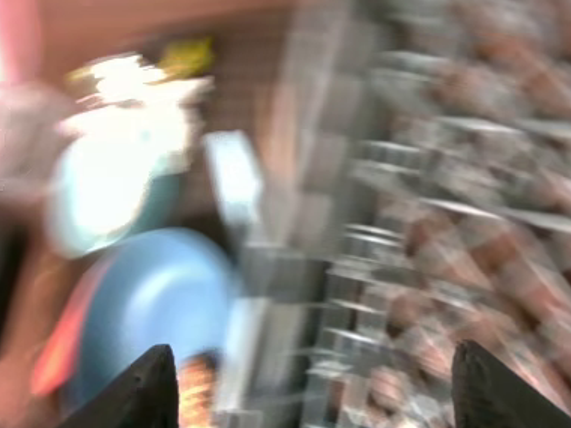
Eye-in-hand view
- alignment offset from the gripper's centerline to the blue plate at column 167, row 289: 0.137 meters left, 0.179 meters down
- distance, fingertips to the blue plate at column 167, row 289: 0.369 meters
